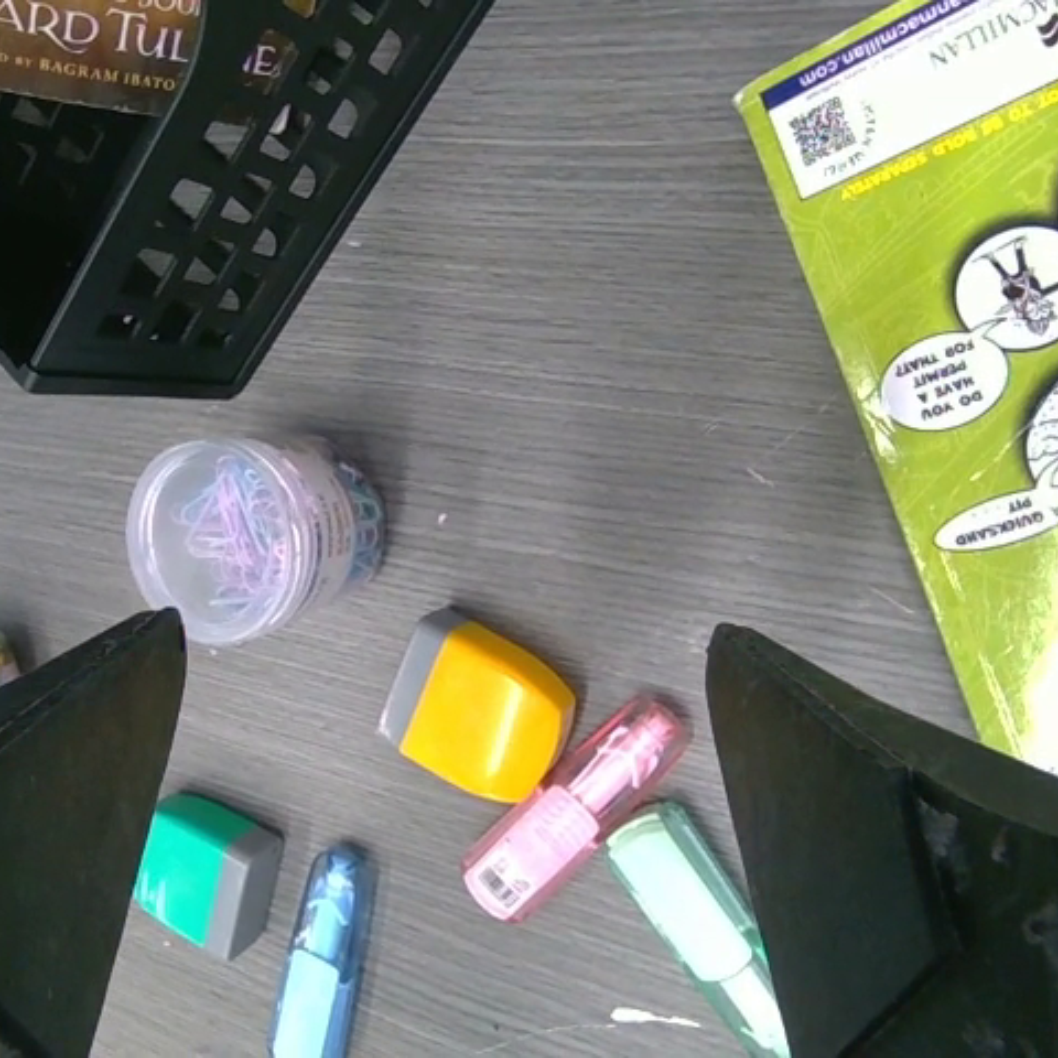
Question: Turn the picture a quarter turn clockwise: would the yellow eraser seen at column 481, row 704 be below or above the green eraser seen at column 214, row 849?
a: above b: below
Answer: b

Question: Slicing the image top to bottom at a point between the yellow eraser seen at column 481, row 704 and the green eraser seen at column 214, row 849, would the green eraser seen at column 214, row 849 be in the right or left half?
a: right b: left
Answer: b

